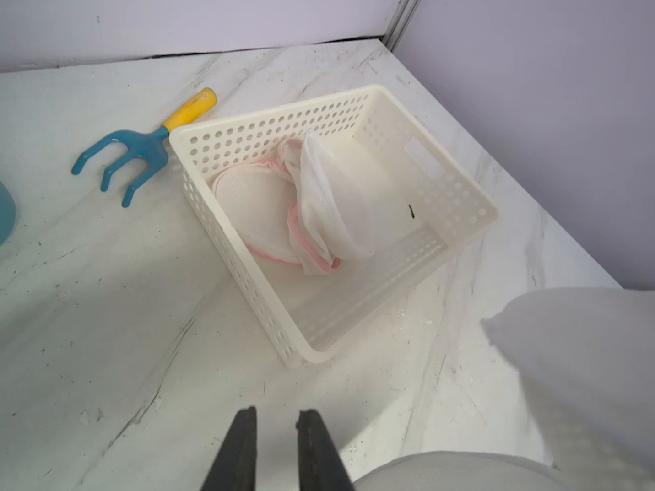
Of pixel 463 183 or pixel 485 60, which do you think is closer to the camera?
pixel 463 183

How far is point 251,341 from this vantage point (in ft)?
1.001

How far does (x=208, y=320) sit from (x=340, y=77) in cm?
51.9

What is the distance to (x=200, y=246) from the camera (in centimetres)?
33.1

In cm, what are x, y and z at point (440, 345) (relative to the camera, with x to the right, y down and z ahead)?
(13.4, 11.5, 39.8)

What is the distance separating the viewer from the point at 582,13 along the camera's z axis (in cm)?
57.7

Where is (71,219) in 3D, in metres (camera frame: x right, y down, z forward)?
(-0.269, -0.026, 0.288)

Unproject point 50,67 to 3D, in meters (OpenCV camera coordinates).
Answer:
(-0.375, -0.227, 0.371)

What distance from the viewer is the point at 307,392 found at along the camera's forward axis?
304 mm

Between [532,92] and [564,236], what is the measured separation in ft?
0.861

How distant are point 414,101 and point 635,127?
34.6 centimetres

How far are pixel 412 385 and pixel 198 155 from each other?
0.339 meters

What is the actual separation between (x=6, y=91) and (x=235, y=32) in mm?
340

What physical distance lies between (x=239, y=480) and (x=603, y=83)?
2.504 ft

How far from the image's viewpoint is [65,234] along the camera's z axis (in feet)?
0.914

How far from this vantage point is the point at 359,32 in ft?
2.350

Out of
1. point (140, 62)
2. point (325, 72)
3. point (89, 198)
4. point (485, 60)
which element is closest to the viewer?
point (89, 198)

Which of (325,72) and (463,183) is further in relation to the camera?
(325,72)

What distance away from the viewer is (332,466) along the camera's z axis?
7.0cm

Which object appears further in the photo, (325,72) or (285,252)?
(325,72)

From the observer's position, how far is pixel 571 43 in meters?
0.597

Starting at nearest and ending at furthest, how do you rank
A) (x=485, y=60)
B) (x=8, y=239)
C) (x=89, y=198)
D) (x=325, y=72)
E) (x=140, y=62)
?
1. (x=8, y=239)
2. (x=89, y=198)
3. (x=140, y=62)
4. (x=325, y=72)
5. (x=485, y=60)

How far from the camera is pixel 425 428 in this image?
0.338 meters
